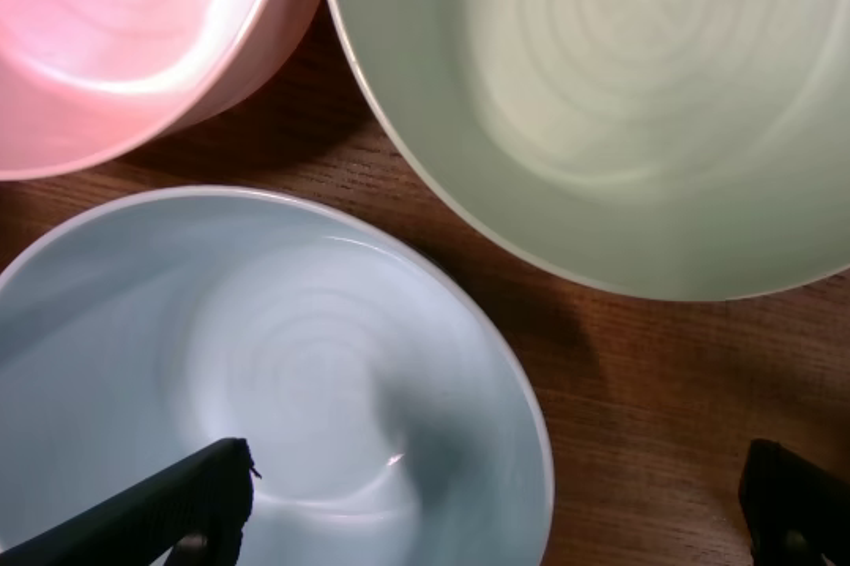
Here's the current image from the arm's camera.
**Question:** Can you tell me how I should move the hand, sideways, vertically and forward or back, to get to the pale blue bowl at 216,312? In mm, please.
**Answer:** Roughly 77 mm to the left, 3 mm up and 52 mm forward.

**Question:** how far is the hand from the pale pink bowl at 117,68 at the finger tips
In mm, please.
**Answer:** The gap is 132 mm.

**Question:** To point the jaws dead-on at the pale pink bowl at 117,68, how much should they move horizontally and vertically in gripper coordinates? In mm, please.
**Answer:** The sideways and vertical offset from the gripper's axis to the pale pink bowl at 117,68 is 94 mm to the left and 65 mm up.

